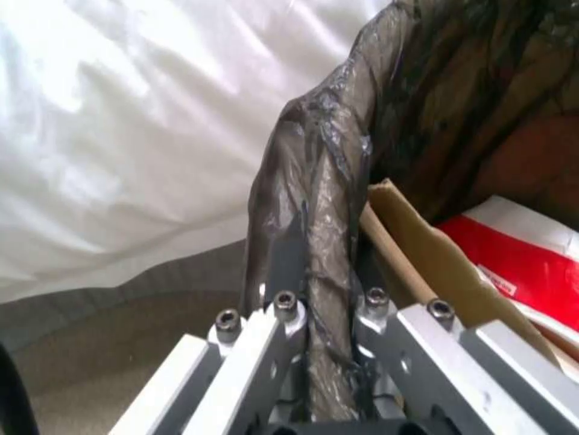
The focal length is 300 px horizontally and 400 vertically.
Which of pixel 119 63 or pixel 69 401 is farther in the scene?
pixel 69 401

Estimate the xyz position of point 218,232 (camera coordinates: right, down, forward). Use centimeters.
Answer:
(-8.1, 1.0, 34.0)

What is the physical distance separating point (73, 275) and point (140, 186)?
0.453 feet

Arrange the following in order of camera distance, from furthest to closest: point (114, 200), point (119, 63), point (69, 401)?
point (69, 401) → point (114, 200) → point (119, 63)

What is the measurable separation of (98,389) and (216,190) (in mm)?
464

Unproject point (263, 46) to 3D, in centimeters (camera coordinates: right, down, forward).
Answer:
(-2.1, -11.2, 25.2)

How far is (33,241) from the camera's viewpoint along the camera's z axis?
0.302 m

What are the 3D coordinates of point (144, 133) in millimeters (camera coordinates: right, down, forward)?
(-127, -58, 260)

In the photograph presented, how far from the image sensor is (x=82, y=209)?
286 millimetres

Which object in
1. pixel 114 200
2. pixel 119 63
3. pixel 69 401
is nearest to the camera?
pixel 119 63

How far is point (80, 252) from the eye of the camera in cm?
31.1

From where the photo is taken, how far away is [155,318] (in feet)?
2.051

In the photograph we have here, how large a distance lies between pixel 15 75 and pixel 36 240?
0.131 meters

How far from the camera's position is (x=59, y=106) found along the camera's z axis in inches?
9.56

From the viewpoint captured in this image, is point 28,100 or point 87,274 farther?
point 87,274

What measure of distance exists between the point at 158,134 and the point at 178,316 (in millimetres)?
433

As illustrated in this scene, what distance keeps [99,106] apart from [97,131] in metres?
0.017

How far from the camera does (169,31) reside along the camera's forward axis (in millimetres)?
233

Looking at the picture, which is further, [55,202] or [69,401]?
[69,401]

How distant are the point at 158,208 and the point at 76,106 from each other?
94mm

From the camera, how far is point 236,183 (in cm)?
30.2

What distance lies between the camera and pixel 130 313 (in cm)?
63.9

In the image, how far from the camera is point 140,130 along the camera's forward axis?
25.8cm
